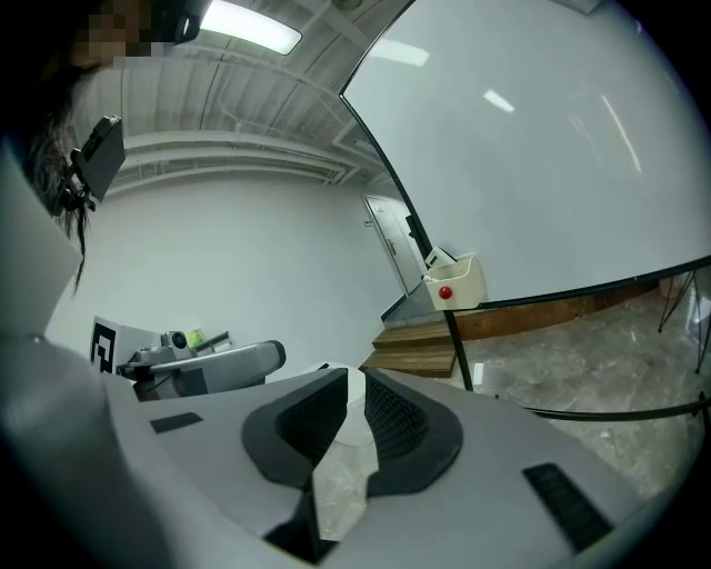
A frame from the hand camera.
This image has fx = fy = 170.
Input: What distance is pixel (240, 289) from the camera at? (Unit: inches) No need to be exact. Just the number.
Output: 49
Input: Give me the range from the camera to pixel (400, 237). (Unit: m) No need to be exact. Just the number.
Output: 3.44
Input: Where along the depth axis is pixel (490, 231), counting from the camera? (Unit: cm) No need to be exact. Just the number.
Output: 32
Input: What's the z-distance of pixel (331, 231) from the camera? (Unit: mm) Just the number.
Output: 2152
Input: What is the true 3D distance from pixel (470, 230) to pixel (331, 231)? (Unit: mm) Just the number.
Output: 1979
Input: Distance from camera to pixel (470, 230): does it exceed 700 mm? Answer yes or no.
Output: No
